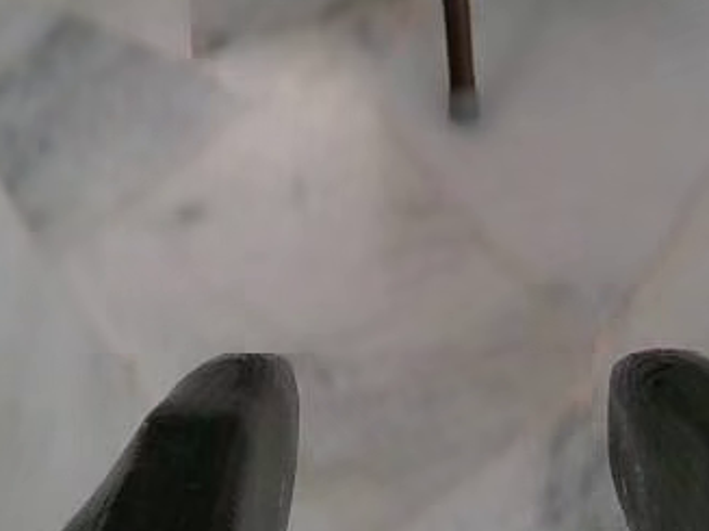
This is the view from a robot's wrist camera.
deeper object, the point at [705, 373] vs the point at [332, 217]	The point at [332, 217].
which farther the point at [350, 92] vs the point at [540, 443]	The point at [350, 92].
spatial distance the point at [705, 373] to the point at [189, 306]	29 inches.
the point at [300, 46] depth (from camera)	33 inches.
